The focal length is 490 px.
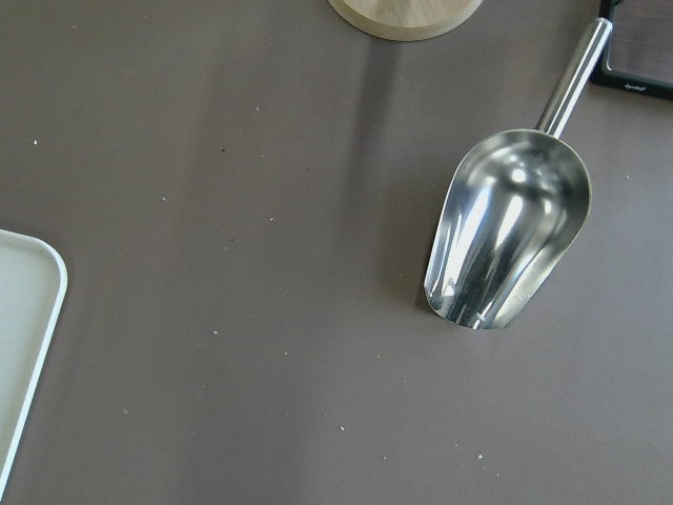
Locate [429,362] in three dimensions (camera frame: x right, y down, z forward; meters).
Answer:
(0.069, 0.084, 0.367)

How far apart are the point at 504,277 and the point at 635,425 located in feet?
0.497

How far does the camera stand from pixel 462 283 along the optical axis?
0.358 m

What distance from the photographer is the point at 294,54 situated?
402 mm

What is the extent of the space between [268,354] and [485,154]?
0.709 ft

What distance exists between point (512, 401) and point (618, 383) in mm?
82

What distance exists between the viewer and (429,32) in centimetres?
39.9

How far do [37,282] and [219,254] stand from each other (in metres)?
0.138

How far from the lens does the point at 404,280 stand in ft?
1.231

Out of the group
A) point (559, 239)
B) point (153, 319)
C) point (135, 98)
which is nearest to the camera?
point (559, 239)

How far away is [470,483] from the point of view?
35.4cm

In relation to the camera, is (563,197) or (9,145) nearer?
(563,197)

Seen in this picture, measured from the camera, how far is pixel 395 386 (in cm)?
36.4

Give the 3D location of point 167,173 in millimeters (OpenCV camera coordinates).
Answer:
(-135, -62, 385)

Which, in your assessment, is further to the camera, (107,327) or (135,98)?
(135,98)

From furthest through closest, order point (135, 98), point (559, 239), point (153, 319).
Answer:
point (135, 98) → point (153, 319) → point (559, 239)

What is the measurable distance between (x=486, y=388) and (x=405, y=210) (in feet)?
0.485

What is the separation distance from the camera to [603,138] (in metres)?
0.394

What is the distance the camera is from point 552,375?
0.366 metres

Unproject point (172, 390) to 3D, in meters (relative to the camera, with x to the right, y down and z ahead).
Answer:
(-0.123, 0.104, 0.361)

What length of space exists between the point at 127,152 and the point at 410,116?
229 mm

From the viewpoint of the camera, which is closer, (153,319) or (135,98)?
(153,319)

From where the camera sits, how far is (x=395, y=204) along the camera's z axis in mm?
384
